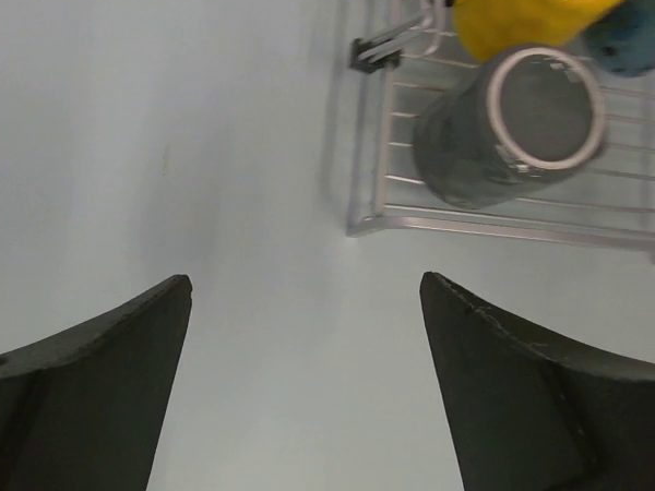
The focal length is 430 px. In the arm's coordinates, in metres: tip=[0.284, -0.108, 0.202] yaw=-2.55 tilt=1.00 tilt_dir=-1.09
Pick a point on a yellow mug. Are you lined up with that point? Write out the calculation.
Yellow mug: at (505, 6)
Spot straight below the gripper: (269, 280)
Offset right in the image ≈ 0.149 m
Offset up in the image ≈ 0.179 m
Image right, in the arm's axes = (cos(yaw), sin(yaw)) = (cos(-2.55), sin(-2.55)) = (-0.830, -0.558)
Image up, in the arm's axes = (-sin(yaw), cos(yaw)) = (0.558, -0.830)
Move = offset right * image right + offset up * image up = 0.149 * (-0.830, -0.558) + 0.179 * (0.558, -0.830) = (-0.024, -0.232) m
Goal = tip + move = (0.284, -0.108) + (-0.024, -0.232) = (0.260, -0.340) m
Length of the move = sqrt((-0.024)^2 + (-0.232)^2) = 0.233 m
Lined up (within 0.02 m)? 0.233 >= 0.02, so no
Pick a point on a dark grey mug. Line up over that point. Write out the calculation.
Dark grey mug: at (520, 126)
Spot straight below the gripper: (269, 280)
Offset right in the image ≈ 0.131 m
Offset up in the image ≈ 0.084 m
Image right, in the arm's axes = (cos(yaw), sin(yaw)) = (cos(-2.55), sin(-2.55)) = (-0.830, -0.558)
Image up, in the arm's axes = (-sin(yaw), cos(yaw)) = (0.558, -0.830)
Move = offset right * image right + offset up * image up = 0.131 * (-0.830, -0.558) + 0.084 * (0.558, -0.830) = (-0.062, -0.143) m
Goal = tip + move = (0.284, -0.108) + (-0.062, -0.143) = (0.222, -0.251) m
Length of the move = sqrt((-0.062)^2 + (-0.143)^2) = 0.156 m
Already lined up (within 0.02 m)? 0.156 >= 0.02, so no
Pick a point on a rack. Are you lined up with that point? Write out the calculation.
Rack: at (603, 207)
Spot straight below the gripper: (269, 280)
Offset right in the image ≈ 0.303 m
Offset up in the image ≈ 0.062 m
Image right, in the arm's axes = (cos(yaw), sin(yaw)) = (cos(-2.55), sin(-2.55)) = (-0.830, -0.558)
Image up, in the arm's axes = (-sin(yaw), cos(yaw)) = (0.558, -0.830)
Move = offset right * image right + offset up * image up = 0.303 * (-0.830, -0.558) + 0.062 * (0.558, -0.830) = (-0.217, -0.221) m
Goal = tip + move = (0.284, -0.108) + (-0.217, -0.221) = (0.067, -0.329) m
Length of the move = sqrt((-0.217)^2 + (-0.221)^2) = 0.310 m
Lined up (within 0.02 m)? 0.310 >= 0.02, so no
